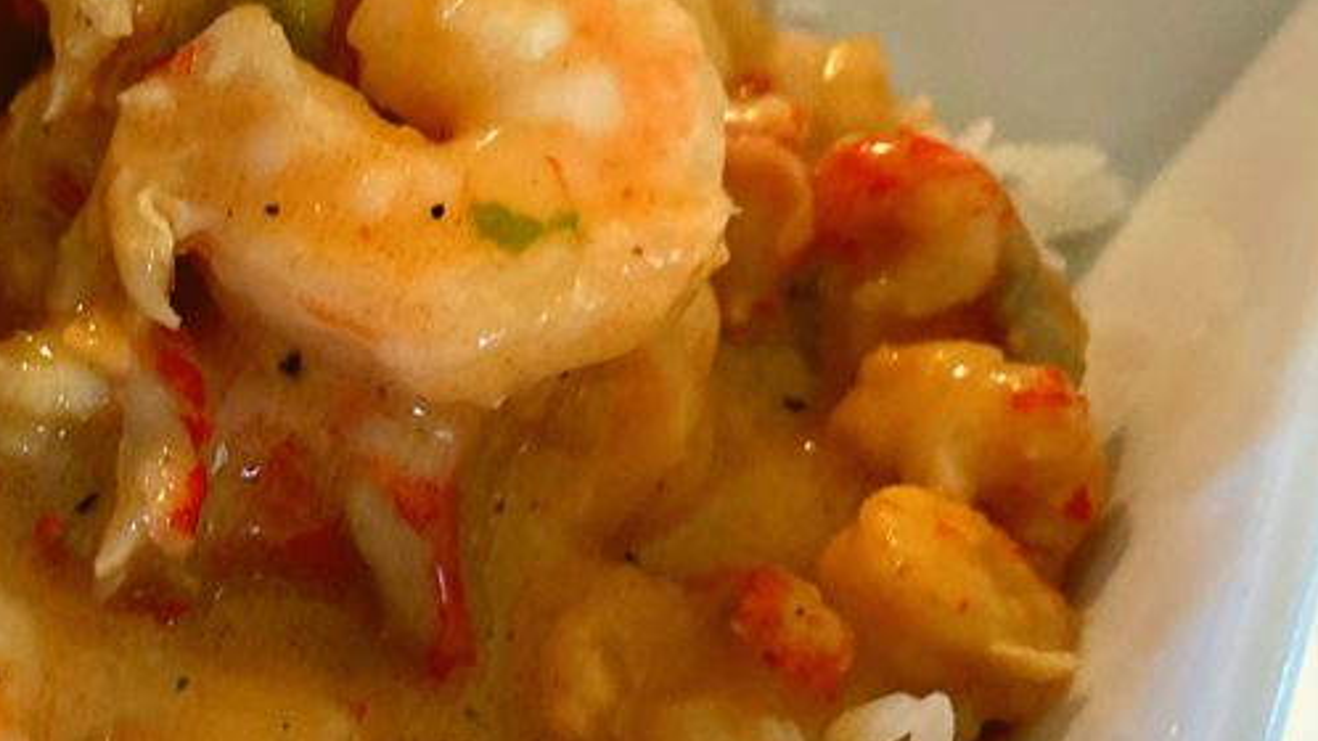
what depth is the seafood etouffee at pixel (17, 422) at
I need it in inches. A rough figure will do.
8 in
